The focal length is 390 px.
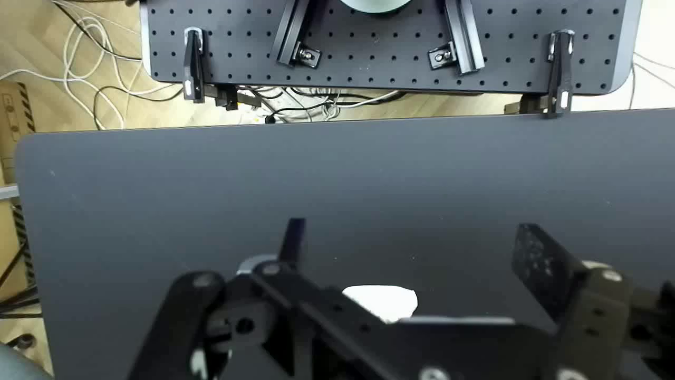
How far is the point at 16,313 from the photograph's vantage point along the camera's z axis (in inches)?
64.00

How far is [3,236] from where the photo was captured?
4.948ft

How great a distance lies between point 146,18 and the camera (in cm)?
58.5

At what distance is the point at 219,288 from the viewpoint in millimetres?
105

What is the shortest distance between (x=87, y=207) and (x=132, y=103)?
96.1 cm

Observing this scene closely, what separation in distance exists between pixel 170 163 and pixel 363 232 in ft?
1.096

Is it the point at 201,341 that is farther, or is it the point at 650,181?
the point at 650,181

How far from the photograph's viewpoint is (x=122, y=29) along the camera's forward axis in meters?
1.441

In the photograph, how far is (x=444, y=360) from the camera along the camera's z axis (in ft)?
0.244

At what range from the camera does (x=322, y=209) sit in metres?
0.602

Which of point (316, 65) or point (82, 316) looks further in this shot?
point (82, 316)

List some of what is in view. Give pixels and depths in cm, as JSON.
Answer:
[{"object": "white cloth", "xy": [387, 299], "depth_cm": 60.0}, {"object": "black tabletop", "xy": [211, 184], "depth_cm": 62.7}]

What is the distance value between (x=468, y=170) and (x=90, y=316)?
0.720 meters

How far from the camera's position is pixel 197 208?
0.640 meters

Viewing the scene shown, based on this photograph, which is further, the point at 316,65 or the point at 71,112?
the point at 71,112

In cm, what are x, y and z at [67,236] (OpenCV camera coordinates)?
(-49.0, 8.0, 69.7)

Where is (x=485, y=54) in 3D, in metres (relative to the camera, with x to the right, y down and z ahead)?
(0.196, -0.185, 0.518)

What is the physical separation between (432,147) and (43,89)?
168.2 centimetres
